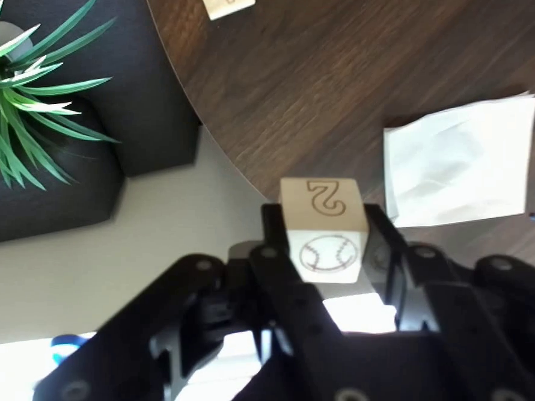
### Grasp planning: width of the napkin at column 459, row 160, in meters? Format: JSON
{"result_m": 0.127}

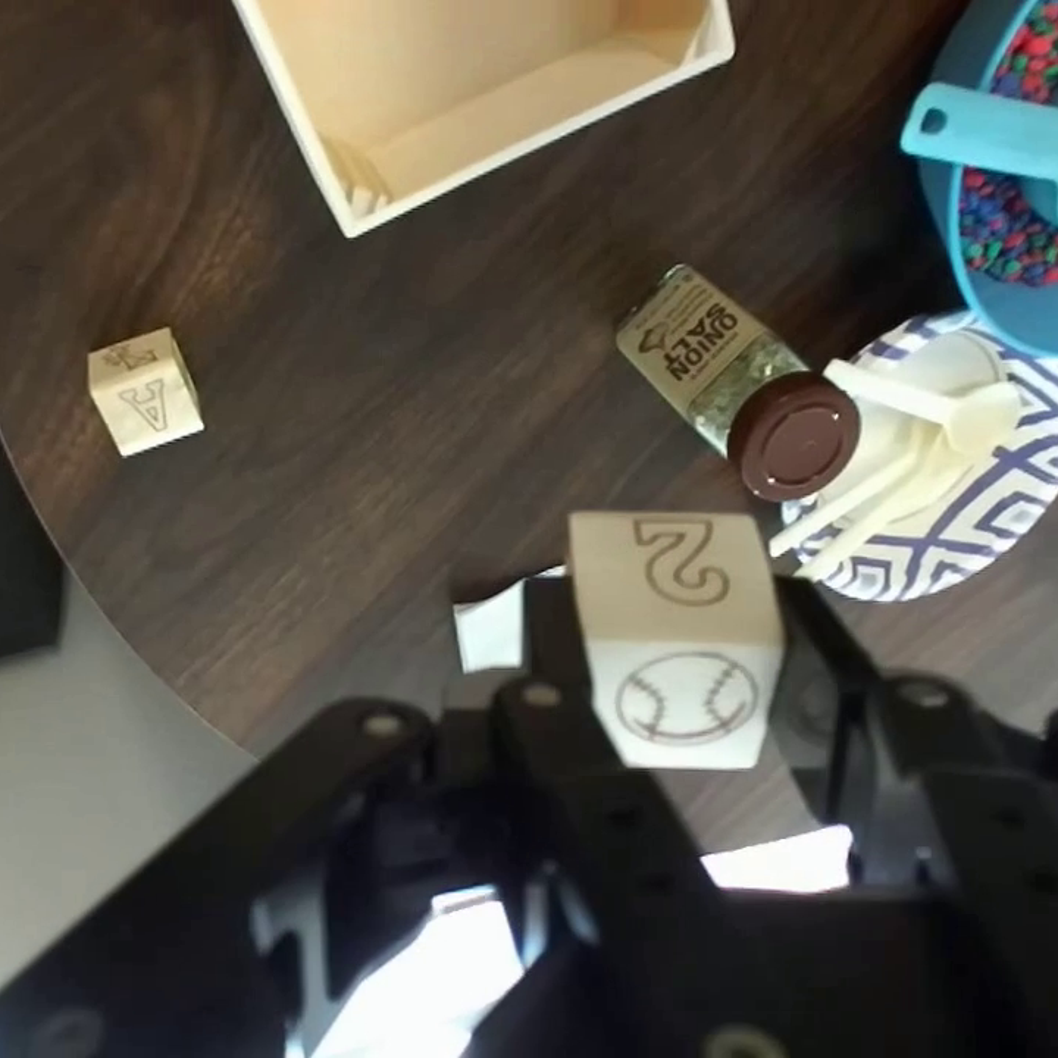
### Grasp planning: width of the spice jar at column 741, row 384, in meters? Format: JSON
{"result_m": 0.042}

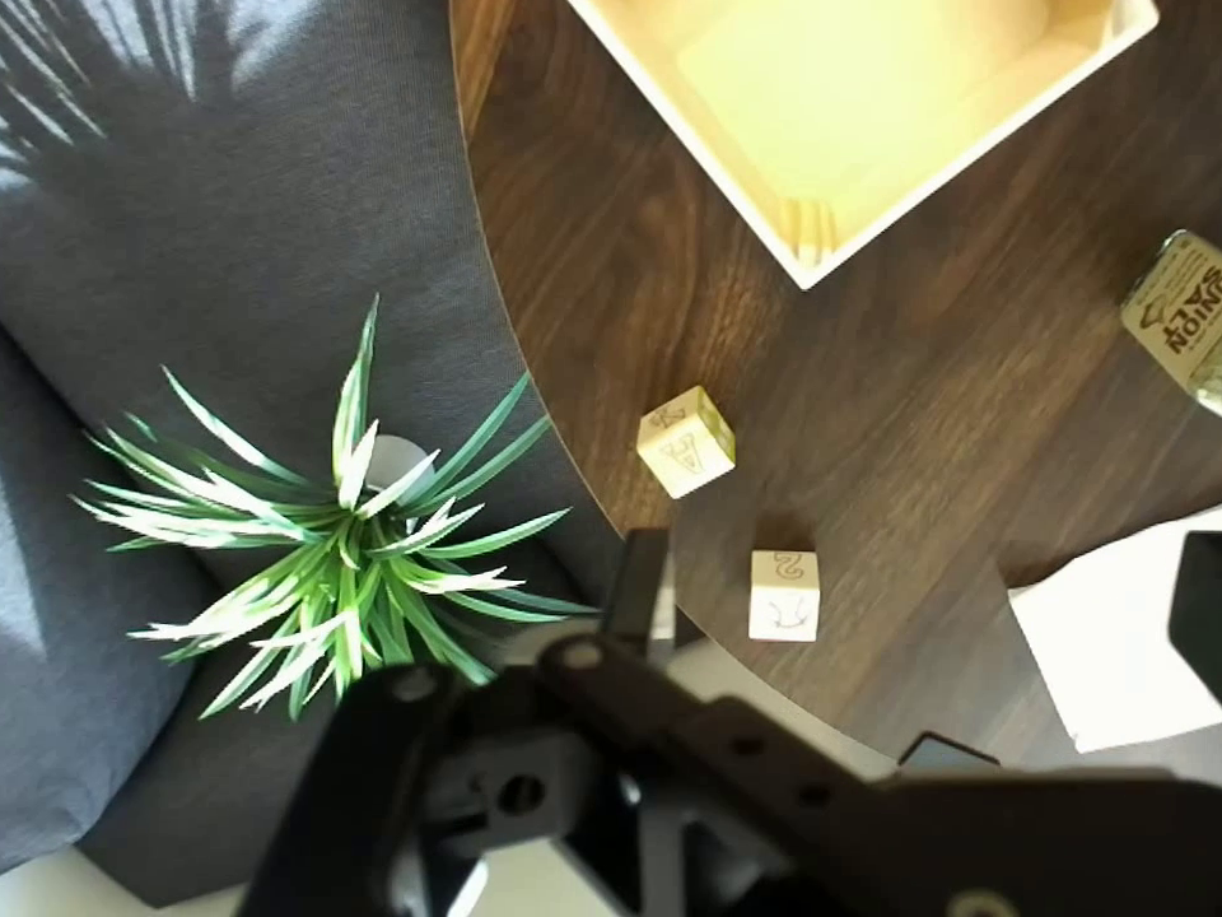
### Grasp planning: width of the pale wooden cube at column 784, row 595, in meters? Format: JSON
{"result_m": 0.031}

